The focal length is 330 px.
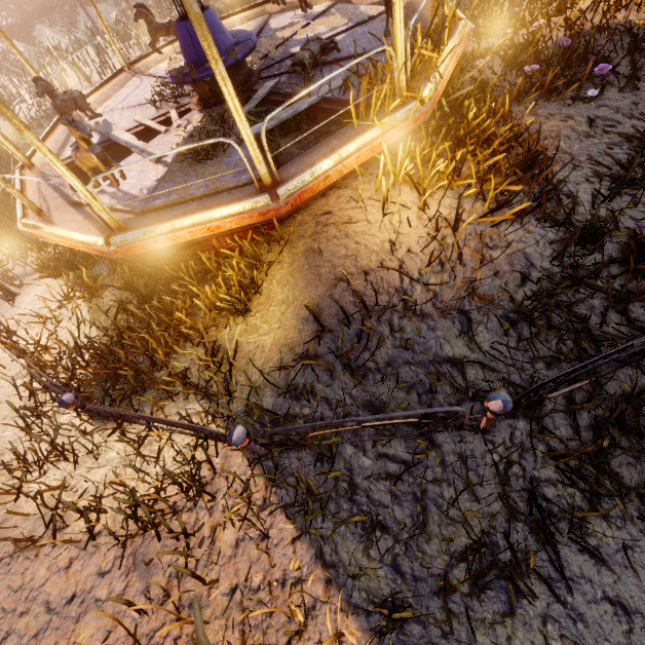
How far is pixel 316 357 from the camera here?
3392 millimetres

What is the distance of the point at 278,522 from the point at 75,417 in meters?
2.47

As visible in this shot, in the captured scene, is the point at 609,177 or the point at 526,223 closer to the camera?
the point at 526,223

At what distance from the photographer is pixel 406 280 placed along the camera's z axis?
10.4 feet

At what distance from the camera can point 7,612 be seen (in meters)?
2.66

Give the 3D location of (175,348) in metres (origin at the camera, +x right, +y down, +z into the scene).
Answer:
(-1.79, 0.32, 3.99)

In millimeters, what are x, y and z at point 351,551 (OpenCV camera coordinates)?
(235, 1834, 2643)

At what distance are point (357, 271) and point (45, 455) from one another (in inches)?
154

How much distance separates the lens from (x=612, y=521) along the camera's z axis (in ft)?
9.11

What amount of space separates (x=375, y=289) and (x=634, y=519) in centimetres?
292

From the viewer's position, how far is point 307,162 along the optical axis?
148 inches

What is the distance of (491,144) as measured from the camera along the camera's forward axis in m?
4.36

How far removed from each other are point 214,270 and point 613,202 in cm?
460

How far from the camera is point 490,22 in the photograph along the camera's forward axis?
6921mm

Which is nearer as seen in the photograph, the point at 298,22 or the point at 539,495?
the point at 539,495

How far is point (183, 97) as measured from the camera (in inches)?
244

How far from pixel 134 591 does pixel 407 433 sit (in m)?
2.59

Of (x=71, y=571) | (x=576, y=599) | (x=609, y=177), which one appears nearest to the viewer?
(x=576, y=599)

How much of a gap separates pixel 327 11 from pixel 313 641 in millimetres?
9634

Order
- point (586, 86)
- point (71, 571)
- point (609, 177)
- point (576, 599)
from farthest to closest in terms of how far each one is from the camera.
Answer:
point (586, 86) → point (609, 177) → point (71, 571) → point (576, 599)

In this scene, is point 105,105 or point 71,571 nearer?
point 71,571

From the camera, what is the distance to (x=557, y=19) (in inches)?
237

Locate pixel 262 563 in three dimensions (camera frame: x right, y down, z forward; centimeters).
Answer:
(-49, 198, 271)
